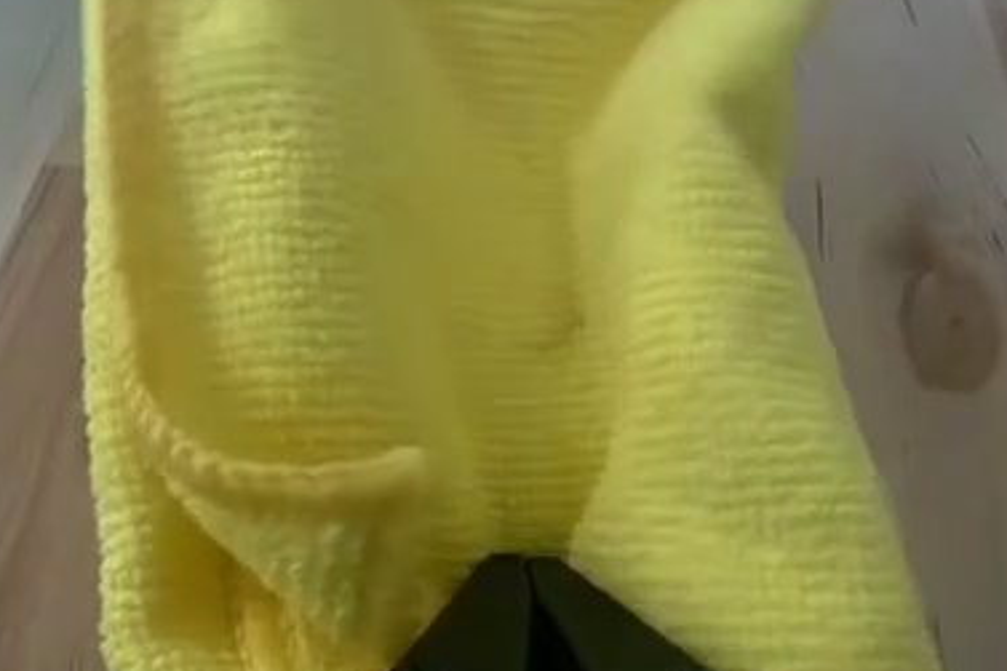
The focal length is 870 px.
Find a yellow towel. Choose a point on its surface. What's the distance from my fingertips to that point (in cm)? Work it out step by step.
Where the fingertips would meet: pixel (538, 603), depth: about 11.0 cm
Yellow towel: pixel (455, 338), depth: about 10.6 cm
Ahead = object depth - fingertip depth = 10.6 - 11.0 = -0.4 cm
Right of the fingertips: about -1.0 cm
Down from the fingertips: about -3.3 cm
Distance = sqrt(ahead^2 + right^2 + down^2) = sqrt((-0.4)^2 + (-1.0)^2 + (-3.3)^2) = 3.5 cm
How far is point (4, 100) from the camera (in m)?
0.125
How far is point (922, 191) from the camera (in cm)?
12.9
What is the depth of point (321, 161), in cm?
9.7
